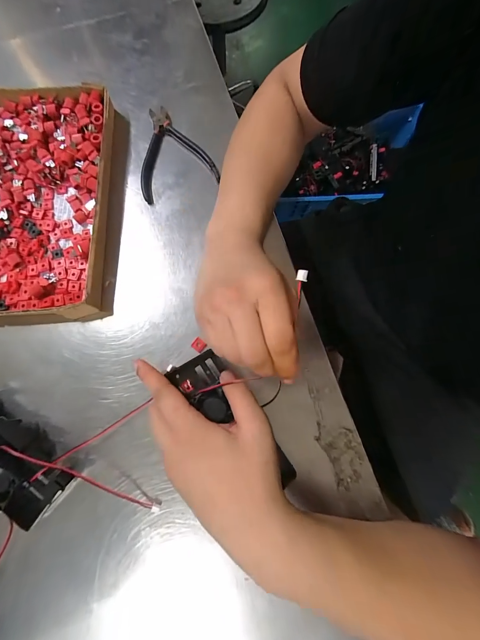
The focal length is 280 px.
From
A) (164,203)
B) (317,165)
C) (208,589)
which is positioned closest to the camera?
(164,203)

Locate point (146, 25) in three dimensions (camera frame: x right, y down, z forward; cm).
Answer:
(-15.2, -48.3, 38.8)

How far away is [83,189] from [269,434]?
350mm

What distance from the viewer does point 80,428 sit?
30.6 centimetres

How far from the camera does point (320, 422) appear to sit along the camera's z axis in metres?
0.316

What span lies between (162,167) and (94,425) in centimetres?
33.1

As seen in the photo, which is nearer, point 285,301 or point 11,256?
point 285,301

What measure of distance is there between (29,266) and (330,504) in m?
0.431

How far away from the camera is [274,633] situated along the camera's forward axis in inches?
11.74

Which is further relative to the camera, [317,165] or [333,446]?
[317,165]

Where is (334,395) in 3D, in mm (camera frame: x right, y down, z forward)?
(100, 77, 320)

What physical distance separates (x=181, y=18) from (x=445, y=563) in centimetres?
74.4

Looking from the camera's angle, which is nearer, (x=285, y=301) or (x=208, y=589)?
(x=285, y=301)

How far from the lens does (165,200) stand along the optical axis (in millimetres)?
344

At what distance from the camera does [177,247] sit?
0.337 meters

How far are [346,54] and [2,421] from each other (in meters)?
0.981

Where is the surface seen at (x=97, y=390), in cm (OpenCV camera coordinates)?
(-16.1, 7.6, 31.1)

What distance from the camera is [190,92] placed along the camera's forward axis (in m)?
0.375

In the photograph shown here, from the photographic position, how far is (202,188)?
35.7cm

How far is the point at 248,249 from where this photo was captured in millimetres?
243

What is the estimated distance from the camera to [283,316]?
0.688 feet

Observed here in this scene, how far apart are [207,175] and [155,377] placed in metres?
0.276

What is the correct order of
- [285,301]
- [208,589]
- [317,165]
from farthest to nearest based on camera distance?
[317,165], [208,589], [285,301]
